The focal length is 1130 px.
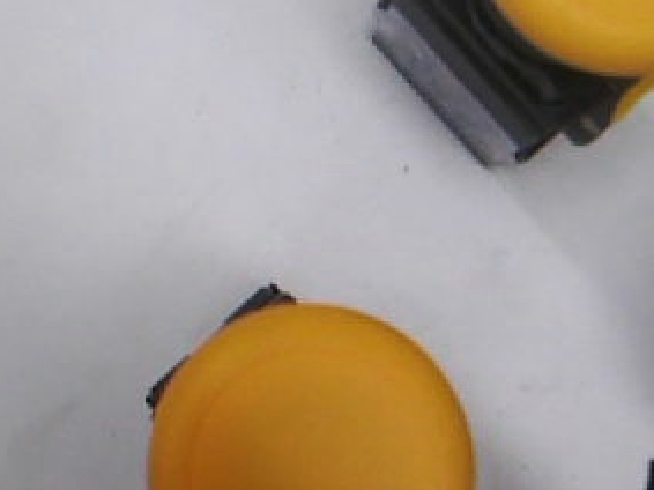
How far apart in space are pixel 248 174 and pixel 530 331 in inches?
2.31

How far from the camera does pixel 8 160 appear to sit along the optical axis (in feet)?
0.666

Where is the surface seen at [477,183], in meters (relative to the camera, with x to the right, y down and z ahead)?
(0.027, -0.011, 0.210)

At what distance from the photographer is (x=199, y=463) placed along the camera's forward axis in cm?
12.9

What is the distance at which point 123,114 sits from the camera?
206 mm

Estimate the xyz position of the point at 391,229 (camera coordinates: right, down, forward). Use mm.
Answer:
(12, -3, 208)

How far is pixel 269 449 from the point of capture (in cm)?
13.0

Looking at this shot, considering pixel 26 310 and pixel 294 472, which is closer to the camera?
pixel 294 472

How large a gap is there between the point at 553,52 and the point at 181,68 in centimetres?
8.6

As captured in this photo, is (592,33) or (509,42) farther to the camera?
(509,42)

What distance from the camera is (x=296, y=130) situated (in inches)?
8.20

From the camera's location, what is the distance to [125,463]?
0.657ft

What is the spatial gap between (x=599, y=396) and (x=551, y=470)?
0.016 m

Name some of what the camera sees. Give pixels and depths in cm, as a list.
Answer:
- yellow button (313, 468): 13.0 cm

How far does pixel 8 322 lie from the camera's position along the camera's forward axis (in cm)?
20.1

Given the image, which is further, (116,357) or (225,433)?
(116,357)

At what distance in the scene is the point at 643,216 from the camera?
213 mm

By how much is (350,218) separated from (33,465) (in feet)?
0.238
